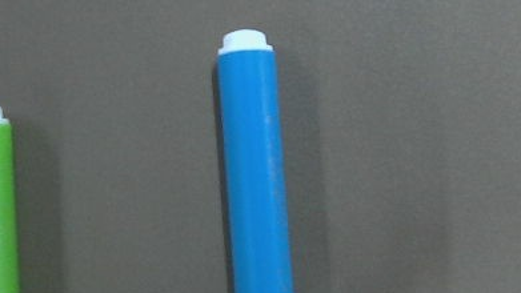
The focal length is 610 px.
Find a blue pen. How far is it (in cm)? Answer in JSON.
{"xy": [247, 59], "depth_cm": 15.5}
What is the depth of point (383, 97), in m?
0.17
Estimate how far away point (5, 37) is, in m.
0.17
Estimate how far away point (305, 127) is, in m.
0.17
